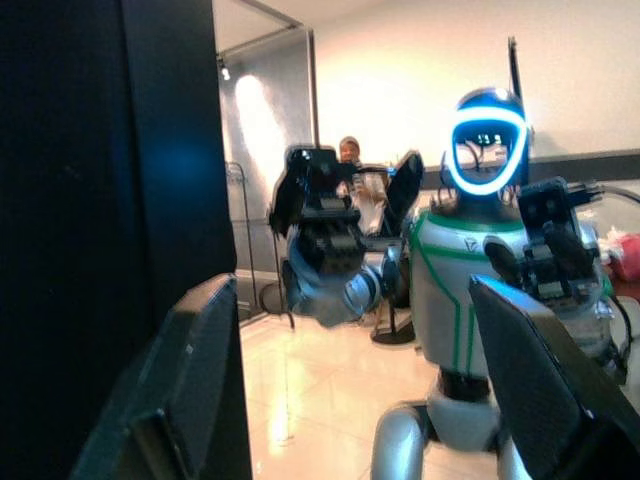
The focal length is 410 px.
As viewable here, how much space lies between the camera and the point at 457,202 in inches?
27.15

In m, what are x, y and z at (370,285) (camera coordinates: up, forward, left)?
(-0.081, 0.651, -0.081)

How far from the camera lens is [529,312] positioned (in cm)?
8.3

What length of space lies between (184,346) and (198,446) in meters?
0.018

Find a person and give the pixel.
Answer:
(351, 151)

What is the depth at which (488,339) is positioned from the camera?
10.0cm

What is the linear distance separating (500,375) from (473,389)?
685 millimetres

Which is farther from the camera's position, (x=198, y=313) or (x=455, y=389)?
(x=455, y=389)

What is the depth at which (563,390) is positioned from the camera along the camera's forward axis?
6.8 cm

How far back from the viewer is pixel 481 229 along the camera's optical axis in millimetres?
649

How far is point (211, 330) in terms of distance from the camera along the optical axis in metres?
0.087

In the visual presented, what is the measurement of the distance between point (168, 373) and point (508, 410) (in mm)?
70

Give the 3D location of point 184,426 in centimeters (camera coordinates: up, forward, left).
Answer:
(-3.3, 6.9, 2.3)

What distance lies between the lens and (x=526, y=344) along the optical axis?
0.264 feet

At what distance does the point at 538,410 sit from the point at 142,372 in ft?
0.238

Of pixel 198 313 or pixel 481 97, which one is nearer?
pixel 198 313

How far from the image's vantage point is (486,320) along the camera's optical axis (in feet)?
0.334
